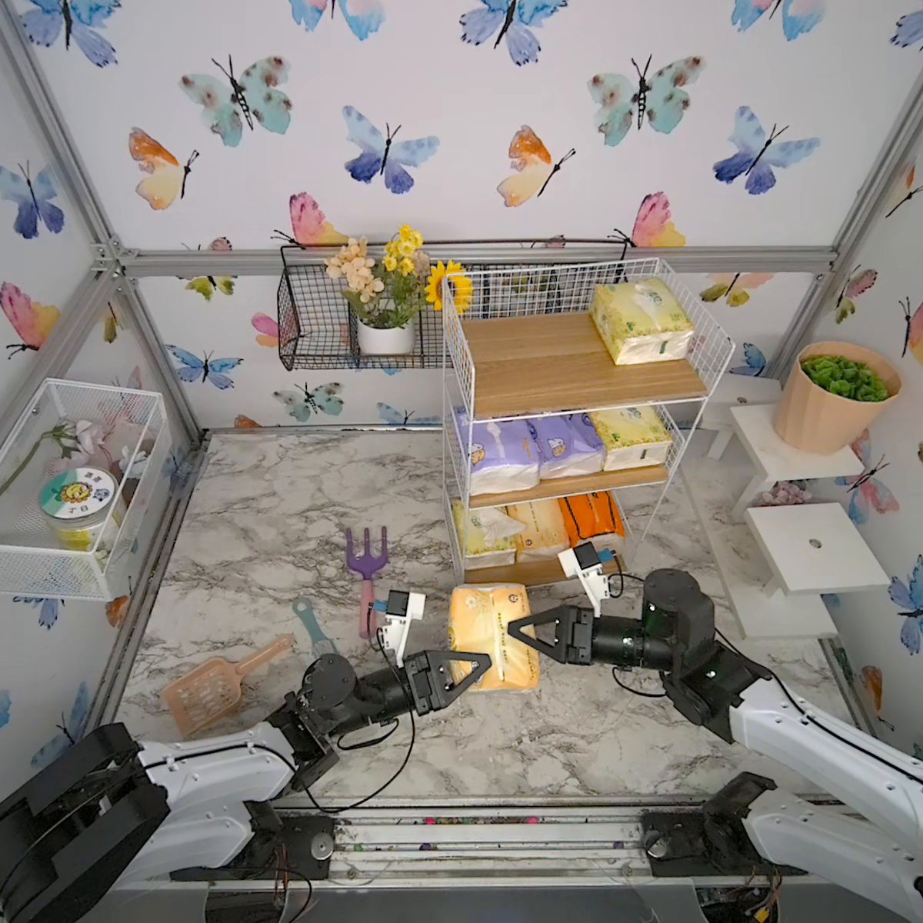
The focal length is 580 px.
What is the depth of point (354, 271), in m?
0.843
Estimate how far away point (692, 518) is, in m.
1.091
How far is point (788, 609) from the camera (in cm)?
95.7
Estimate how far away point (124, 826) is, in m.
0.425
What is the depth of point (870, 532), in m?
0.901
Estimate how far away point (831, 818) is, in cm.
57.4
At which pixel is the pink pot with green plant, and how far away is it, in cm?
(833, 391), 79.2 cm
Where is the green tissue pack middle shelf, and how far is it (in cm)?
(641, 438), 80.2 cm
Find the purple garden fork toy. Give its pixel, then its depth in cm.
(368, 564), 102.6 cm
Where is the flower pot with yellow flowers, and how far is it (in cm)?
(382, 289), 86.7 cm
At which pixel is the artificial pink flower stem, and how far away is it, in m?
(78, 441), 0.765 m
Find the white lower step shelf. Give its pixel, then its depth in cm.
(811, 548), 86.3 cm
